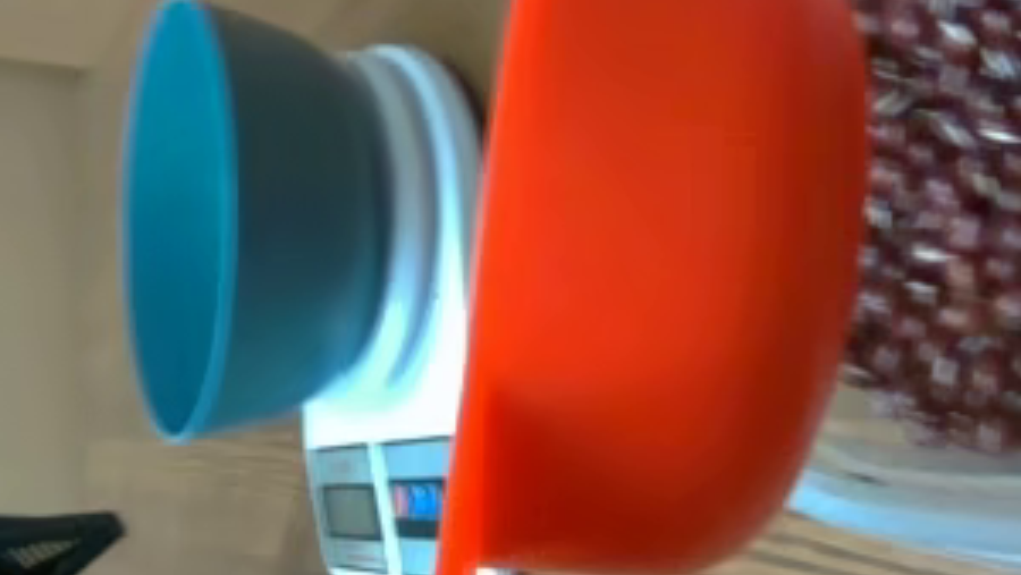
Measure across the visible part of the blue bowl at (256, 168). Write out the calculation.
True span: about 13.7 cm
Opposite edges: (255, 22), (255, 420)
Span in the image = 420 - 22 = 398 px
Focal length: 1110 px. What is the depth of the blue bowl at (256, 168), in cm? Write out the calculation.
Distance from the camera = focal length * true span / span in the image = 1110 * 13.7 / 398 = 38.2 cm
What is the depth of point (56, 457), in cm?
111.9
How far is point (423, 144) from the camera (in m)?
0.391
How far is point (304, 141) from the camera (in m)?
0.363
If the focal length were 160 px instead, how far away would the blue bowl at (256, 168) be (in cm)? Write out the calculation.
Distance from the camera = focal length * true span / span in the image = 160 * 13.7 / 398 = 5.5 cm
